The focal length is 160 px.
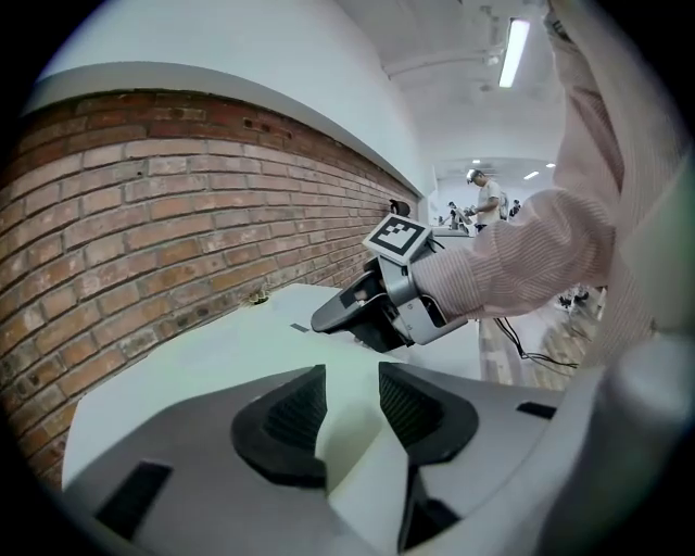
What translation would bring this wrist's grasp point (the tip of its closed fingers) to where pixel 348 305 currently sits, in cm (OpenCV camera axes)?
(-1.1, -2.3, 8.5)

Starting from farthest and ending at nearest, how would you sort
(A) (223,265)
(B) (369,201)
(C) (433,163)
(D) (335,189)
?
(C) (433,163) > (B) (369,201) > (D) (335,189) > (A) (223,265)

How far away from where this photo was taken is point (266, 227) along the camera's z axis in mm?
522

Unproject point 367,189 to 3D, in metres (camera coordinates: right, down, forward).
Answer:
(0.128, -0.683, 1.129)

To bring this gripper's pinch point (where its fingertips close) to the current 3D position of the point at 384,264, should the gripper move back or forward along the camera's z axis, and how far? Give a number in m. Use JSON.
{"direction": "forward", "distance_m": 0.070}

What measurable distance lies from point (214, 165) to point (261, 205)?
0.650ft

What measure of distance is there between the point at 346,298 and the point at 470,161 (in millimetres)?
3772

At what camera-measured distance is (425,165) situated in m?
2.391

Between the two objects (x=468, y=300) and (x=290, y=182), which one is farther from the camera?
(x=290, y=182)

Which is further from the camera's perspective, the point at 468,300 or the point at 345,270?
the point at 345,270

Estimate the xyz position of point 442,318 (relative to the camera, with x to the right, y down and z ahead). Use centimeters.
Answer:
(10.1, 4.2, 16.4)

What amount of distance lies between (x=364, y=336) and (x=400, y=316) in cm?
6.9

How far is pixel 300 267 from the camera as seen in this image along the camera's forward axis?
66.9 centimetres

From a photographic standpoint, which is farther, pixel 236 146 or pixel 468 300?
pixel 236 146

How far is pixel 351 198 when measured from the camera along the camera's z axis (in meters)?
0.959

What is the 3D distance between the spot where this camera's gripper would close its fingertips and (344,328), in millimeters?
109

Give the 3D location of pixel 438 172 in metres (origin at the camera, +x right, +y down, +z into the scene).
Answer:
(2.006, -2.489, 3.083)

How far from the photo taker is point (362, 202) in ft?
3.519

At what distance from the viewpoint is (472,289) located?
0.486ft

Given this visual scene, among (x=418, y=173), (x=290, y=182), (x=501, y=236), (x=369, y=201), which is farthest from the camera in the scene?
(x=418, y=173)

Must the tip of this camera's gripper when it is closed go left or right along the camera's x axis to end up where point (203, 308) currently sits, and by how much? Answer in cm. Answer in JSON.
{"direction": "left", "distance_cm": 42.0}

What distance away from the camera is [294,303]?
45.2cm

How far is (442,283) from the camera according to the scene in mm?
161

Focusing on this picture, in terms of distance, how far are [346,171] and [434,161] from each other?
2544 mm

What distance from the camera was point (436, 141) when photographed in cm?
210.1

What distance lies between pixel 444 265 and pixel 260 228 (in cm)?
55.7

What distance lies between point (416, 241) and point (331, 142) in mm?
939
